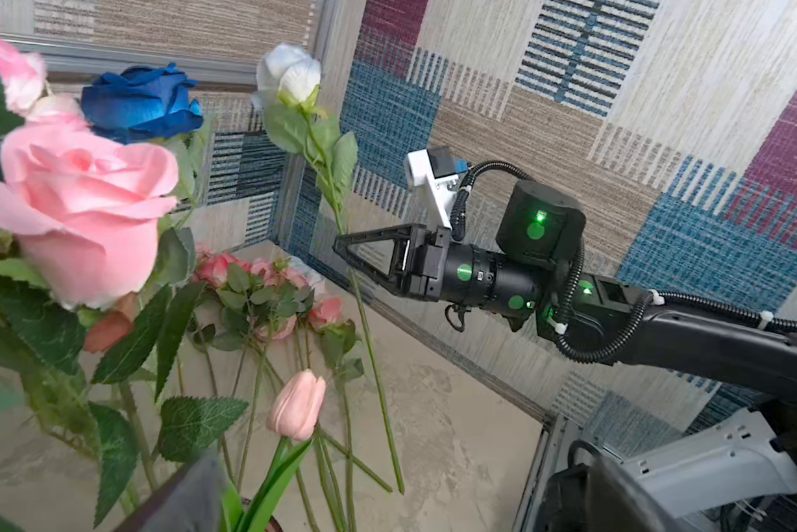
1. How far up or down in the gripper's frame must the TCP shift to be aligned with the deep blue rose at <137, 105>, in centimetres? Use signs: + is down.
-3.4
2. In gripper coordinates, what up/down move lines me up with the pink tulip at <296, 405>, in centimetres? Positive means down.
+14.4
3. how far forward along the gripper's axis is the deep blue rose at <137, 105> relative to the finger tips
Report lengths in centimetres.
20.5
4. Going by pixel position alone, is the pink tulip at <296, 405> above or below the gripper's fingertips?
above
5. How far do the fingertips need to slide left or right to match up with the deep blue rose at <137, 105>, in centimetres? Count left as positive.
+15.6
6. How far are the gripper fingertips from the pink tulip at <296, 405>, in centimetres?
22.4
